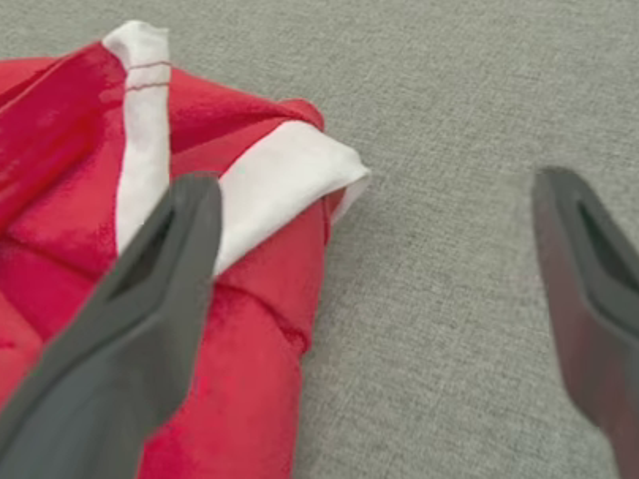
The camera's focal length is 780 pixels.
**Question:** Quick one: depth of the point at (476, 144)? Tell me briefly.
**Answer:** Estimated at 280 millimeters.

**Question:** What is the distance between the camera and the point at (143, 119)? Tell me briefly.
**Answer:** That's 199 millimeters.

**Question:** Which is closer: the point at (418, 350), the point at (182, 54)? Tell me briefly.
**Answer:** The point at (418, 350), I think.

**Question:** So how far away from us is the point at (361, 470) in this picture? Tell me briefly.
**Answer:** Maybe 219 millimeters.

**Question:** The point at (70, 95) closer than the point at (427, 255)?
**Answer:** yes

**Question:** I need the actual distance from the point at (70, 95) to the point at (143, 119), not the on-screen one. Tell me briefly.
**Answer:** Looks like 31 millimeters.

**Question:** How far apart, point to point, are the point at (427, 255) and the point at (418, 350)? Tell me briefly.
**Answer:** Somewhere around 33 millimeters.

